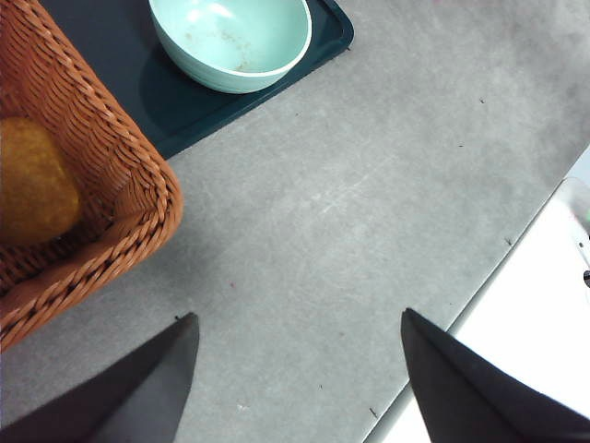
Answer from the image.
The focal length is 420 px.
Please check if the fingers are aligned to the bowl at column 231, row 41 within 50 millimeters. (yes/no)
No

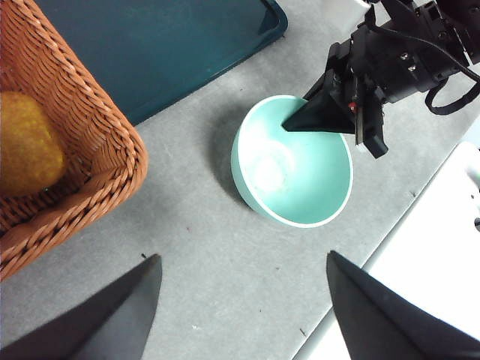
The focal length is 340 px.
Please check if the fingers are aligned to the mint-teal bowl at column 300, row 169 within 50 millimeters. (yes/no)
No

